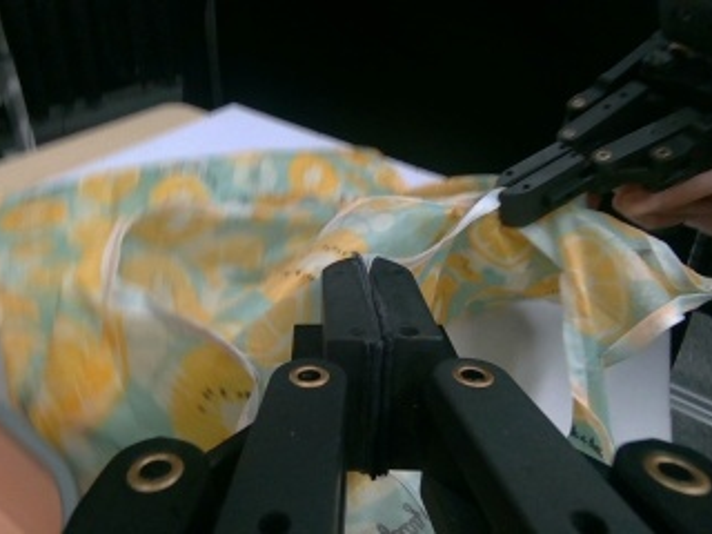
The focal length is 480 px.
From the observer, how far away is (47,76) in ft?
5.347

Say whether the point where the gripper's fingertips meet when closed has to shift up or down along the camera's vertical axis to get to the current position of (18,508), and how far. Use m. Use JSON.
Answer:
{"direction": "down", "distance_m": 0.091}

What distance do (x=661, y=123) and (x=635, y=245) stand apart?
0.056 metres

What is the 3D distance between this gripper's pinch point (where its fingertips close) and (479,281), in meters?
0.145

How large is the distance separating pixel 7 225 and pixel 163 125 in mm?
268

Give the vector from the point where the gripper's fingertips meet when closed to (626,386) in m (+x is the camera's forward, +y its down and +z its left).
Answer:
(0.208, 0.070, -0.171)

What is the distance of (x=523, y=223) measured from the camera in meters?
0.226

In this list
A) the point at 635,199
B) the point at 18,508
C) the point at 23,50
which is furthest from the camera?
the point at 23,50

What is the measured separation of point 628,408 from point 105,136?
550 mm

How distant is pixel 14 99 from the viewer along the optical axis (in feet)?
5.002

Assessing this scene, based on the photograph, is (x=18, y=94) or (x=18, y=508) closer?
(x=18, y=508)

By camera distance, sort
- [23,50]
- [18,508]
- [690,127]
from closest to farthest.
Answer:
1. [18,508]
2. [690,127]
3. [23,50]

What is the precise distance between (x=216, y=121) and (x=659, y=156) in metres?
0.458

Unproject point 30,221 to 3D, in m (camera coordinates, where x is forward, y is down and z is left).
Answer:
(0.336, -0.034, 0.242)

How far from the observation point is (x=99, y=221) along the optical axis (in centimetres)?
33.7

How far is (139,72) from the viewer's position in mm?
1838

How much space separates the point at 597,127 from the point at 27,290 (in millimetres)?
328

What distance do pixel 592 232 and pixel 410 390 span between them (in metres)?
0.177

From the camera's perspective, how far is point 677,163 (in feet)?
0.711

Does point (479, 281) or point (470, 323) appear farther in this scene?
point (470, 323)

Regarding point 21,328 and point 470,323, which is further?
point 470,323

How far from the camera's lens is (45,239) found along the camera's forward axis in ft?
1.053

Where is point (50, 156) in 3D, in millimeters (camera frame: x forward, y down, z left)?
(469, -114, 316)

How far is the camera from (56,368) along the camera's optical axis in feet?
0.755

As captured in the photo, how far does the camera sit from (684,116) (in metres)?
0.220

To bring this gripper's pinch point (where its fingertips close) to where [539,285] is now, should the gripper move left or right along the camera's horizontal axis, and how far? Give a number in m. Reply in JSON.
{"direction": "right", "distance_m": 0.089}

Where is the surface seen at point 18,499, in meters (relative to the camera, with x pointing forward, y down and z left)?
(0.170, 0.088, 0.127)
